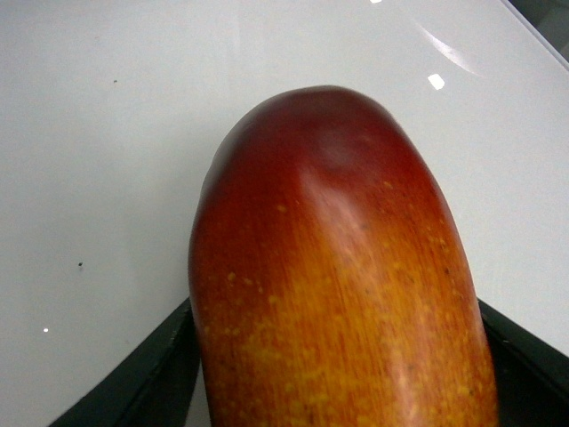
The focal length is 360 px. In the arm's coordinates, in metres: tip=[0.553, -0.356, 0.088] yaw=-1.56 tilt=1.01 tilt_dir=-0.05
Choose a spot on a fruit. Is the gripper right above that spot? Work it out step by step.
Fruit: pixel (338, 266)
Going straight down, the gripper lands at: (324, 302)
Offset right in the image ≈ -0.004 m
Offset up in the image ≈ -0.004 m
Image right, in the arm's axes = (cos(yaw), sin(yaw)) = (cos(-1.56), sin(-1.56)) = (0.011, -1.000)
Image up, in the arm's axes = (-sin(yaw), cos(yaw)) = (1.000, 0.011)
Move = offset right * image right + offset up * image up = -0.004 * (0.011, -1.000) + (-0.004) * (1.000, 0.011) = (-0.004, 0.004) m
Target = tip + move = (0.553, -0.356) + (-0.004, 0.004) = (0.549, -0.352) m
Distance to move = sqrt((-0.004)^2 + 0.004^2) = 0.006 m
Lined up (within 0.02 m)? 0.006 < 0.02, so yes
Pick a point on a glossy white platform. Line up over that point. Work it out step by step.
Glossy white platform: pixel (88, 133)
Going straight down, the gripper lands at: (324, 302)
Offset right in the image ≈ -0.080 m
Offset up in the image ≈ 0.061 m
Image right, in the arm's axes = (cos(yaw), sin(yaw)) = (cos(-1.56), sin(-1.56)) = (0.011, -1.000)
Image up, in the arm's axes = (-sin(yaw), cos(yaw)) = (1.000, 0.011)
Move = offset right * image right + offset up * image up = -0.080 * (0.011, -1.000) + 0.061 * (1.000, 0.011) = (0.060, 0.081) m
Target = tip + move = (0.553, -0.356) + (0.060, 0.081) = (0.613, -0.275) m
Distance to move = sqrt(0.060^2 + 0.081^2) = 0.101 m
Lined up to begin with (within 0.02 m)? 0.101 >= 0.02, so no
